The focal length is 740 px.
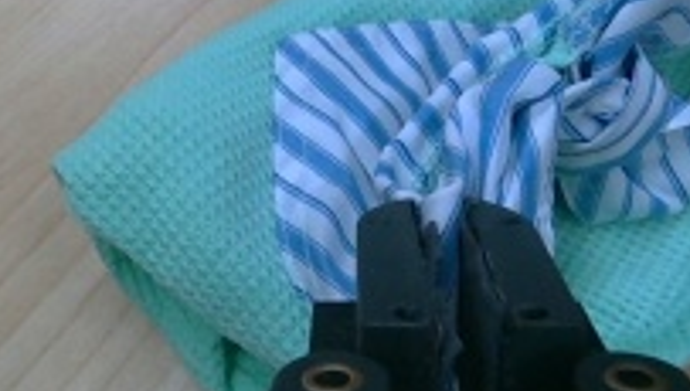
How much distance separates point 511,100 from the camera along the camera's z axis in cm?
12.1

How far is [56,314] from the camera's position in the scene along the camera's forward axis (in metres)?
0.158

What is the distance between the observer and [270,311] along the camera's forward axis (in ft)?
0.404

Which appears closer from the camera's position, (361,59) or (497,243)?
(497,243)

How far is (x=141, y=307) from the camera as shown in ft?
0.509

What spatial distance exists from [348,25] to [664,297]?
8.9cm

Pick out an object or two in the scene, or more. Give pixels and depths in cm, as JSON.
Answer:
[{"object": "striped cloth", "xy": [491, 120], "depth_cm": 12.0}, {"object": "green cloth", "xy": [202, 178], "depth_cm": 11.9}]

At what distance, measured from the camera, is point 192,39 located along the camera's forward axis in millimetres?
192

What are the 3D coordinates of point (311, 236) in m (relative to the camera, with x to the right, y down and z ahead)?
(-0.005, 0.007, 0.120)

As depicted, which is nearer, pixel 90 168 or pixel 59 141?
pixel 90 168

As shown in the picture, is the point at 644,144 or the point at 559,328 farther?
the point at 644,144

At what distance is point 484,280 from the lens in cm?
8.4

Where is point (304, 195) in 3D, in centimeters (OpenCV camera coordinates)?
(-0.7, 0.0, 12.4)

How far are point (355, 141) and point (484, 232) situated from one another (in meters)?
0.058

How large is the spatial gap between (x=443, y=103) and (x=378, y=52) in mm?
29

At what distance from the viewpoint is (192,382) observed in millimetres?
150

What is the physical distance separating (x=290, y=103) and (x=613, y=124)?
2.39 inches

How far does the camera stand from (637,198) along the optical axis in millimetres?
154
